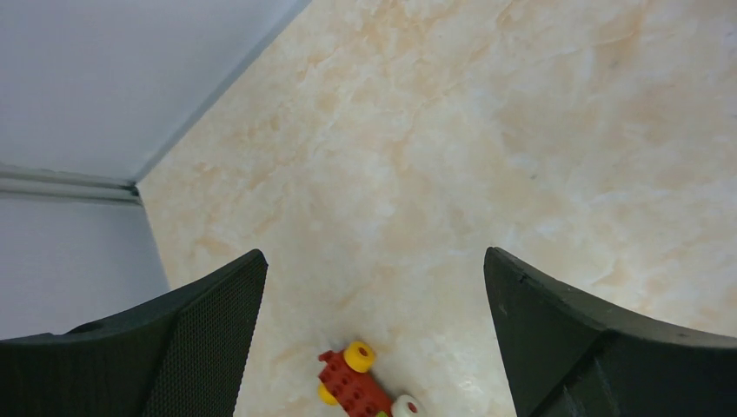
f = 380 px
how far do I still have to push forward to be even with the toy
Give it in millimetres.
=> 11mm
Does the toy lie left or right of the jaws?
=> left
